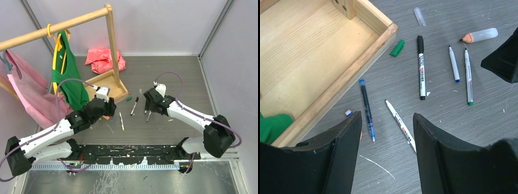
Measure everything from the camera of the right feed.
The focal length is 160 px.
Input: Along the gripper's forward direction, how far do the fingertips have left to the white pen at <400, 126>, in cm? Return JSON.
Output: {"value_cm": 6.9}
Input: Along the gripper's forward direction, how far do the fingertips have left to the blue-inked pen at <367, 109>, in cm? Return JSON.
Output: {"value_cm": 9.1}
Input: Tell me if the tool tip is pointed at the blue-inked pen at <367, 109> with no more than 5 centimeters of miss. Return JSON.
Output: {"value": false}
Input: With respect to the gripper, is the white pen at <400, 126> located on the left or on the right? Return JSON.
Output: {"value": "right"}
